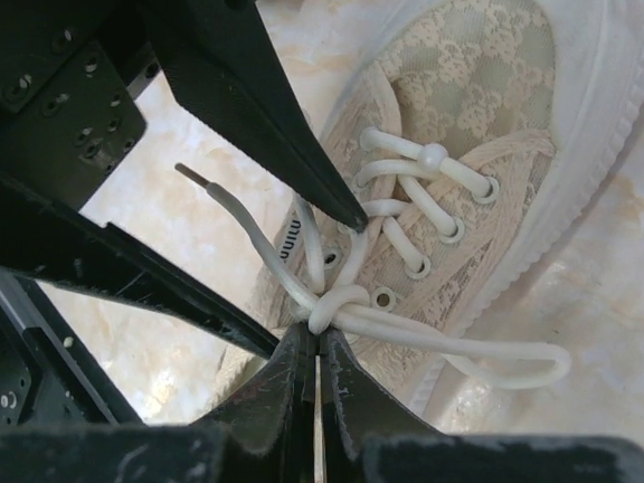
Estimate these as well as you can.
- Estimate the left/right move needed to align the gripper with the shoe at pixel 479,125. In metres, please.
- 0.055 metres to the right, more or less.
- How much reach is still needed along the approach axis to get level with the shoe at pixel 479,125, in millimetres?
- Approximately 63 millimetres.
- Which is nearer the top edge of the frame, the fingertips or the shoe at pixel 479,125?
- The shoe at pixel 479,125 is nearer the top of the frame than the fingertips.
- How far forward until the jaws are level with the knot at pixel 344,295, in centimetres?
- The knot at pixel 344,295: 0.6 centimetres.
